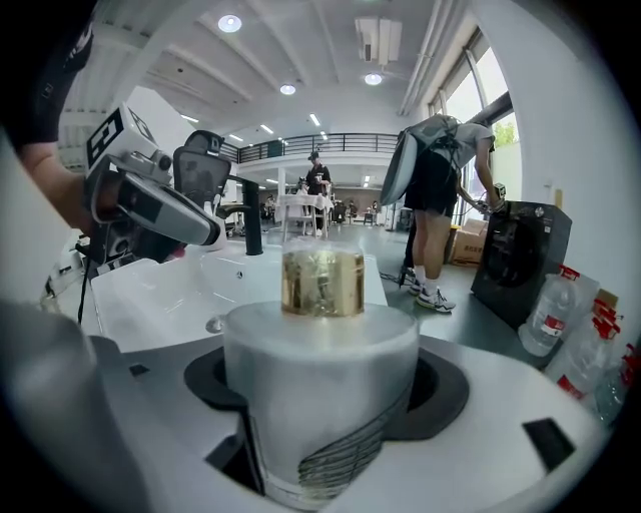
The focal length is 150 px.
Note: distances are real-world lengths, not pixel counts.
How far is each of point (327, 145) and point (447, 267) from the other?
621.5 cm

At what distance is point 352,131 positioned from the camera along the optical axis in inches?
201.52

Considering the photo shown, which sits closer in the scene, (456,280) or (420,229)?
(420,229)

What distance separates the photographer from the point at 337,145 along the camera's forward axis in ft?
17.706

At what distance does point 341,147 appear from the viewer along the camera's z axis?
5389mm

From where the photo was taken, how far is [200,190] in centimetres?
90.7

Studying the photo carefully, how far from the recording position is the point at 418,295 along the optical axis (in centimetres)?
102.6

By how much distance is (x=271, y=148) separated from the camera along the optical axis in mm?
5906

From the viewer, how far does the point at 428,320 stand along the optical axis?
0.798 metres

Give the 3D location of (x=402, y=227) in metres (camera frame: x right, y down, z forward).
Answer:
(3.152, -1.028, 5.206)

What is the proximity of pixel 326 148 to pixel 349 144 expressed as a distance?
96.7 cm

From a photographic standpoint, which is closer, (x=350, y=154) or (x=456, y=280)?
(x=456, y=280)

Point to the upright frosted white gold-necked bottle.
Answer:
(321, 392)

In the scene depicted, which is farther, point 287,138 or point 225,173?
point 287,138

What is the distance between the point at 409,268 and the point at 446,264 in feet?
3.135

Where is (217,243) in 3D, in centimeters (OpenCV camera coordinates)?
(-29.6, -3.3, 39.4)

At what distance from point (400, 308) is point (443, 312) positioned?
0.336 metres

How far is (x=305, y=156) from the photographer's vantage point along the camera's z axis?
5698 mm
